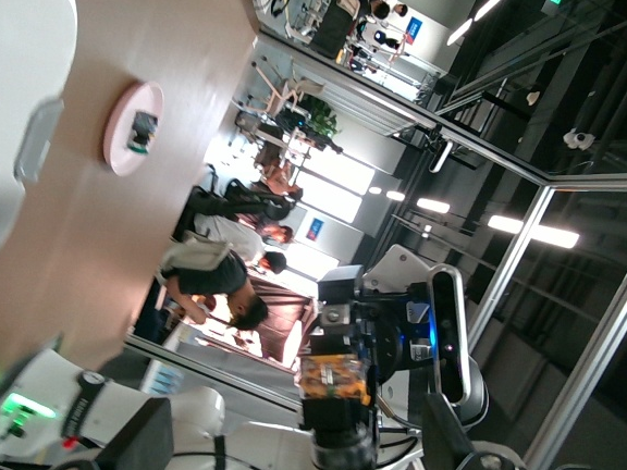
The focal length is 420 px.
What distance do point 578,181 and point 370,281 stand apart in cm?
113.1

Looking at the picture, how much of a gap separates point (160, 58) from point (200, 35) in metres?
0.177

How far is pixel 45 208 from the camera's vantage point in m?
0.646

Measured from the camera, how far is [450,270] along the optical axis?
32.9 centimetres

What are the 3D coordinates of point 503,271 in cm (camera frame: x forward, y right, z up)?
(142.1, 65.2, -12.6)

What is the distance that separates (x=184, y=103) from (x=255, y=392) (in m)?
1.020

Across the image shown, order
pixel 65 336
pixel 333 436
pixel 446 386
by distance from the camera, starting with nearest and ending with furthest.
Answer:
pixel 333 436 < pixel 446 386 < pixel 65 336

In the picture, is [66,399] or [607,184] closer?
[66,399]

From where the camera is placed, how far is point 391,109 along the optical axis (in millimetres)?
1372

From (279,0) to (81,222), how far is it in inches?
36.46

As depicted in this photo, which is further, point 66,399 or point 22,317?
point 66,399

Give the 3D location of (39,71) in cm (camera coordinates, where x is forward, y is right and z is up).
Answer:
(27.7, -17.6, 10.5)

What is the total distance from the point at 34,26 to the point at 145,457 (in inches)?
10.02

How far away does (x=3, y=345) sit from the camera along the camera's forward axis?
0.703 meters

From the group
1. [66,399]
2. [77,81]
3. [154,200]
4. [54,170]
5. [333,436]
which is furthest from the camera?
[154,200]

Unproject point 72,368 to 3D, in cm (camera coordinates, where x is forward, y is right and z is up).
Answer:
(83.9, -47.8, -26.5)

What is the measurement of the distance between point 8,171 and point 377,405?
12.06 inches

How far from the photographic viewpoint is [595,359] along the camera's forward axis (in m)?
0.889

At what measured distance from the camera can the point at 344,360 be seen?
0.941 feet

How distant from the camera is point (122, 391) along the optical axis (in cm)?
83.8

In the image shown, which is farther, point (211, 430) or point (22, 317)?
point (211, 430)

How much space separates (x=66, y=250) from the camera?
2.548 ft

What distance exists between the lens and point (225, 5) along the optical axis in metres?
1.001
